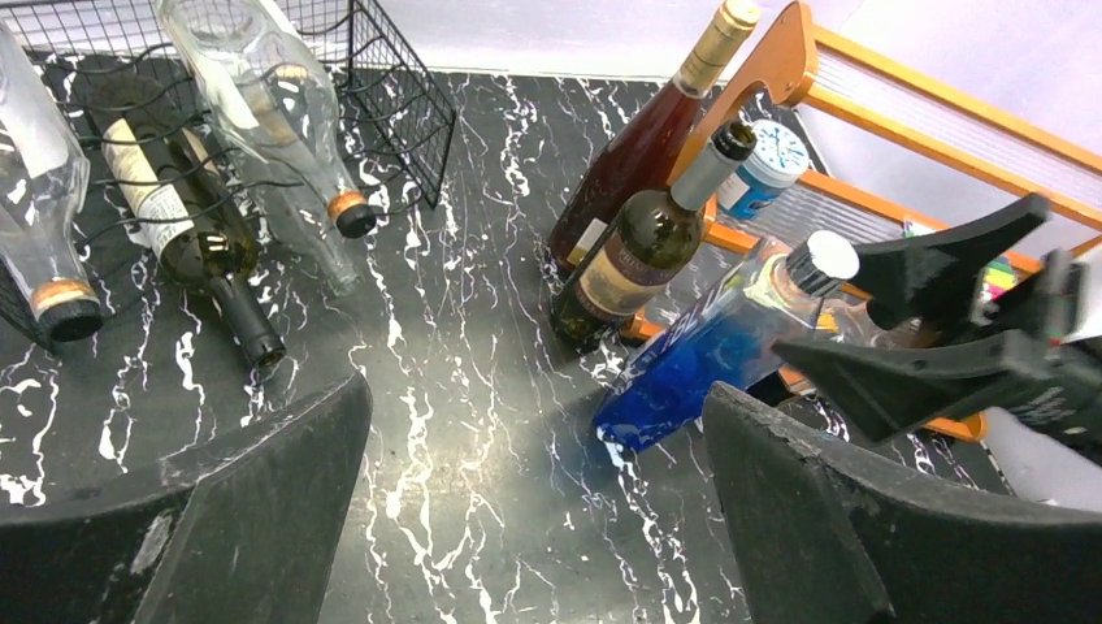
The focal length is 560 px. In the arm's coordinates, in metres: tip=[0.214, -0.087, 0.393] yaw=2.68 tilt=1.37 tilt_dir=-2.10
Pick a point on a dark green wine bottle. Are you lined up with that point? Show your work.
Dark green wine bottle: pixel (645, 247)
Going straight down, the gripper lands at: (388, 539)
Offset right in the picture ≈ 0.158 m
Offset up in the picture ≈ 0.206 m
Picture right, in the arm's axes = (cos(yaw), sin(yaw)) = (cos(2.68), sin(2.68)) = (-0.895, 0.445)
Picture up, in the arm's axes = (-sin(yaw), cos(yaw)) = (-0.445, -0.895)
Move = offset right * picture right + offset up * picture up = 0.158 * (-0.895, 0.445) + 0.206 * (-0.445, -0.895) = (-0.233, -0.114) m
New position = tip + move = (0.214, -0.087) + (-0.233, -0.114) = (-0.019, -0.201) m
Distance to move = sqrt((-0.233)^2 + (-0.114)^2) = 0.259 m
Lined up (within 0.02 m)? 0.259 >= 0.02, so no
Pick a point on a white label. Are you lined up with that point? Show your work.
White label: pixel (155, 202)
Going straight down, the gripper lands at: (388, 539)
Offset right in the picture ≈ -0.220 m
Offset up in the picture ≈ 0.236 m
Picture right, in the arm's axes = (cos(yaw), sin(yaw)) = (cos(2.68), sin(2.68)) = (-0.895, 0.445)
Picture up, in the arm's axes = (-sin(yaw), cos(yaw)) = (-0.445, -0.895)
Move = offset right * picture right + offset up * picture up = -0.220 * (-0.895, 0.445) + 0.236 * (-0.445, -0.895) = (0.092, -0.309) m
New position = tip + move = (0.214, -0.087) + (0.092, -0.309) = (0.306, -0.396) m
Distance to move = sqrt(0.092^2 + (-0.309)^2) = 0.322 m
Lined up (within 0.02 m)? 0.322 >= 0.02, so no
